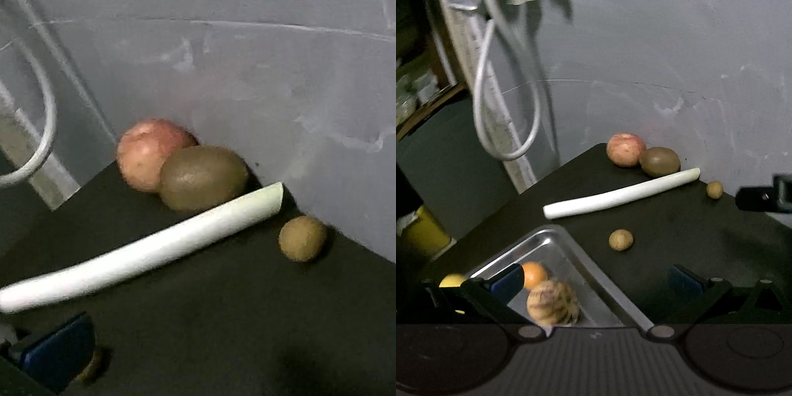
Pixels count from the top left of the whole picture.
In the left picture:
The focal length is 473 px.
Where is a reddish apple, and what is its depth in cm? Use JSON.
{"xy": [149, 151], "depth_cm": 36.6}
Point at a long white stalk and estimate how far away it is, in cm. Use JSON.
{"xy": [140, 252], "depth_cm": 32.1}
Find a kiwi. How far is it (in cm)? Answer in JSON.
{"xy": [203, 178], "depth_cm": 32.4}
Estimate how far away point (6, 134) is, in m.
0.645
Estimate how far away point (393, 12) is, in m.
0.141
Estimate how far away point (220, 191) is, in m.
0.325
